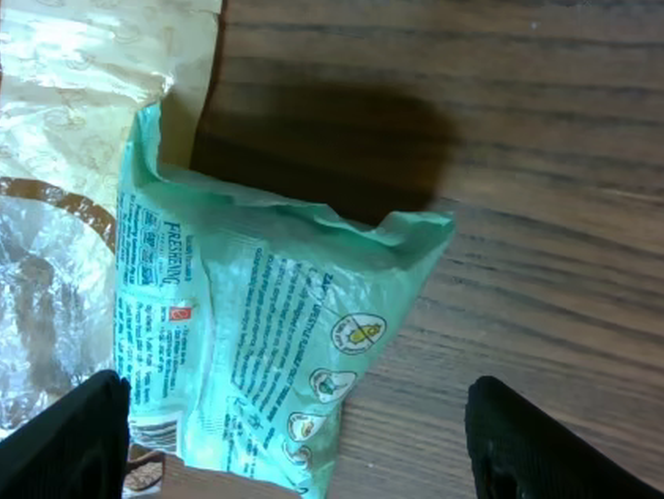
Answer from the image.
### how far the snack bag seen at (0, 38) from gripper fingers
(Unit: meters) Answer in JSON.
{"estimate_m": 0.100}

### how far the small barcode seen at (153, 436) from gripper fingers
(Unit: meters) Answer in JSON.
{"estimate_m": 0.062}

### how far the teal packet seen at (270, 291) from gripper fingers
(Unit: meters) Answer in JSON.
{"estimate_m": 0.022}

